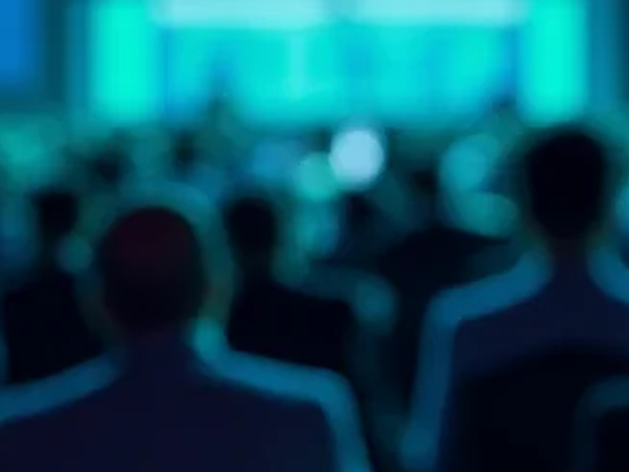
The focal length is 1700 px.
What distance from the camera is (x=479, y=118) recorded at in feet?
53.3

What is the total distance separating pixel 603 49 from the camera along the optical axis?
53.3 ft

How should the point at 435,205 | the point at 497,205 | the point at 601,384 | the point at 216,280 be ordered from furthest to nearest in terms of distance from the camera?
the point at 497,205, the point at 435,205, the point at 601,384, the point at 216,280

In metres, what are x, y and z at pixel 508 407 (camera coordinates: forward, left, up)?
(3.07, -0.35, -0.31)

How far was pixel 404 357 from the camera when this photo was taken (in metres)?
5.03

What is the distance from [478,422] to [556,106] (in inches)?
528

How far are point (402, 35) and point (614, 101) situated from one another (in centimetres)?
213

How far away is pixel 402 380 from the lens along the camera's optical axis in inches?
199

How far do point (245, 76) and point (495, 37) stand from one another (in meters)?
2.44

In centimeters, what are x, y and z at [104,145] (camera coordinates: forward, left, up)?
(967, 119, 51)

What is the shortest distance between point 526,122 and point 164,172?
8.34 m

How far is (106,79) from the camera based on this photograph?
16.7 metres

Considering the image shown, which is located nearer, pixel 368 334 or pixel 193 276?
pixel 193 276

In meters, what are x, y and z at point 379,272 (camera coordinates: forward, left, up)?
(5.33, -0.20, -0.11)

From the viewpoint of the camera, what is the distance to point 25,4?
16.0 metres

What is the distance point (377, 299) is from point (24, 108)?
11524 millimetres

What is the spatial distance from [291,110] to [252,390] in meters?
14.3

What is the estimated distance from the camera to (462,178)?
476 inches

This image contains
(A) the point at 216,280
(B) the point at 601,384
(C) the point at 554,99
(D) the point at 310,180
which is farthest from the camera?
(C) the point at 554,99

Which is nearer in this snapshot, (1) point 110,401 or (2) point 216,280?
(1) point 110,401

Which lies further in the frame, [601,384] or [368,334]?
[368,334]

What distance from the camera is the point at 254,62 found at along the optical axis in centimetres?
1642

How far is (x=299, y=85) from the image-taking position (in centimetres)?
1643
